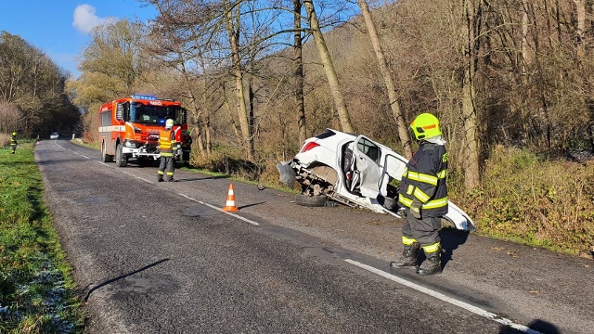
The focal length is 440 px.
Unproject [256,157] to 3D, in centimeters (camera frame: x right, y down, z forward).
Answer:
(-183, -44, 2009)

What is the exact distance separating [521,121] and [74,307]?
1334 centimetres

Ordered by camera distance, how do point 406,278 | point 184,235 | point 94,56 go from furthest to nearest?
point 94,56, point 184,235, point 406,278

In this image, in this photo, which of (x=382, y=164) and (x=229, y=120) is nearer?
(x=382, y=164)

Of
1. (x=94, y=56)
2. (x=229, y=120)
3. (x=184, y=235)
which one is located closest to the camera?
(x=184, y=235)

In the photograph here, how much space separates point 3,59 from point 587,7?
71.2m

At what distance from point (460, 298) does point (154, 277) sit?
3.20 metres

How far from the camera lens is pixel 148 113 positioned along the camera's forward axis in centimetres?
1777

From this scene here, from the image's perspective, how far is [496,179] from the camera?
10.5 meters

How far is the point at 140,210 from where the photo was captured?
8.81 m

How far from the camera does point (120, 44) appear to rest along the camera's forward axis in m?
46.6

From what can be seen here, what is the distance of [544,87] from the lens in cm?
1230

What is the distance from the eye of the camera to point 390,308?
4.04 meters

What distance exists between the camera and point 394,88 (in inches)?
546

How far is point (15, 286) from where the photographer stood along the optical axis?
14.4ft

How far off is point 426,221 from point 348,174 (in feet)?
12.8

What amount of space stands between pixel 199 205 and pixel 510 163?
8057 millimetres

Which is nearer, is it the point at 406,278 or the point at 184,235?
the point at 406,278

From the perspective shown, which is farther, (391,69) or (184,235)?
(391,69)

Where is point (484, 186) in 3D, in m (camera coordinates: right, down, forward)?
(4.34, 0.46, 10.21)

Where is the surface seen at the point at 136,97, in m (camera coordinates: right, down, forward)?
(-6.45, -2.79, 17.83)

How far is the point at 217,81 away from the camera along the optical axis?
47.9 feet

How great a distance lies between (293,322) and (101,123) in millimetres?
21869
